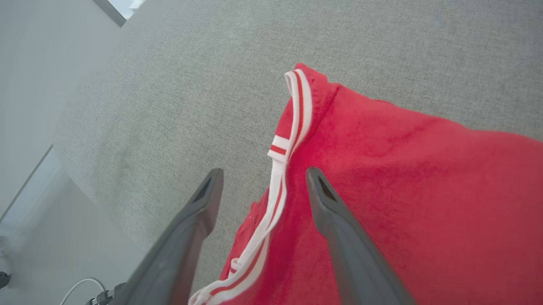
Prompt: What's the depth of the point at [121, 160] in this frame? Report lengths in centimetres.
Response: That's 25.7 centimetres.

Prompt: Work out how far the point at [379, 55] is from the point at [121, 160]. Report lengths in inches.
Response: ~11.9 inches

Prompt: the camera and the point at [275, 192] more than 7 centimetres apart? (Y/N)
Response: Y

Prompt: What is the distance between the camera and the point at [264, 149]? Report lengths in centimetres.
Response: Roughly 18.1 centimetres from the viewpoint.

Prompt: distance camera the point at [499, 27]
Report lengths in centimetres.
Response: Estimated at 14.9 centimetres.

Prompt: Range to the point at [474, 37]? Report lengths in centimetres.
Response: Estimated at 15.2 centimetres.

